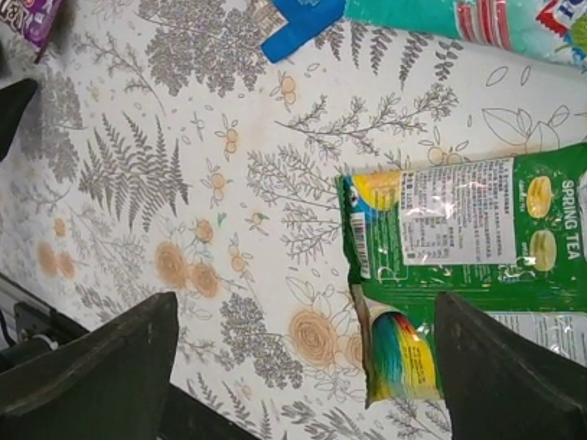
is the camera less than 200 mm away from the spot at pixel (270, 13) Nope
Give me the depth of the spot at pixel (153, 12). Its depth is about 411 mm.
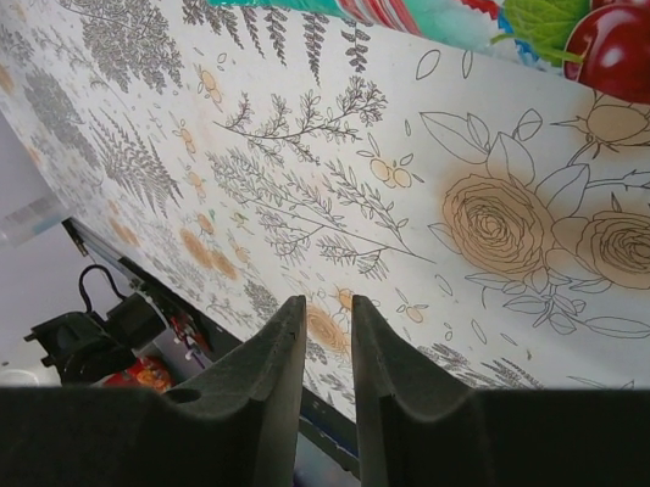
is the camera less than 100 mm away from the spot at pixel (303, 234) Nope
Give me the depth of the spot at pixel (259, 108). Its depth is about 216 mm.
